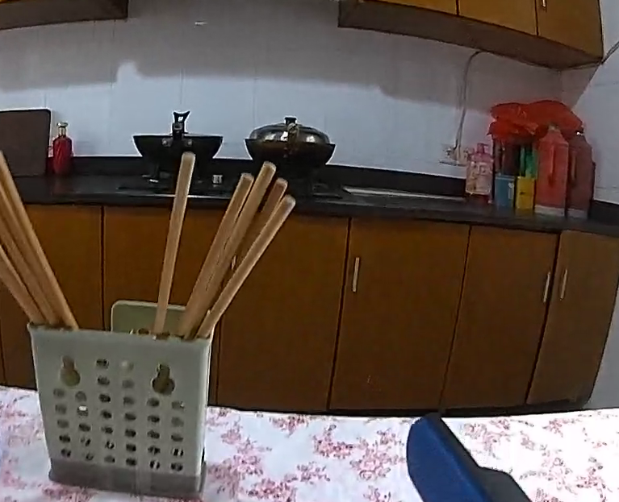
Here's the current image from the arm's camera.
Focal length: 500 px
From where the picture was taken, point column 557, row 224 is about 1.6 meters away.
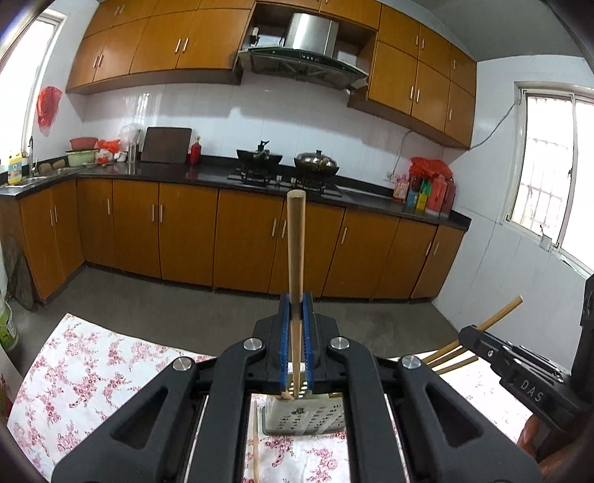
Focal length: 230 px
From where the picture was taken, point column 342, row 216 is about 1.4 meters away.
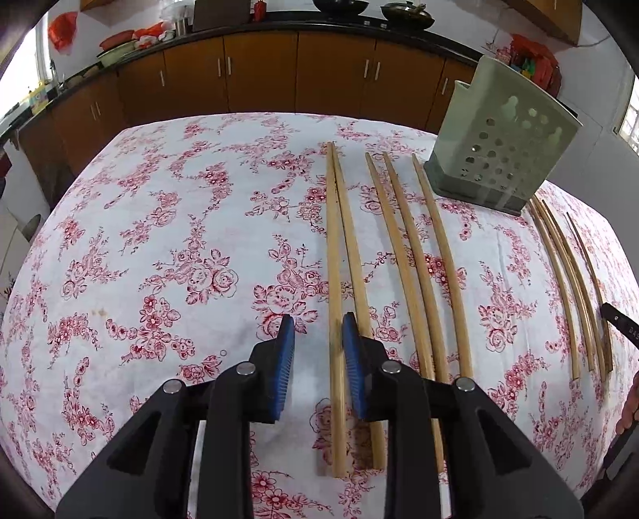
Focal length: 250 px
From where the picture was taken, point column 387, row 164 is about 0.2 meters away.
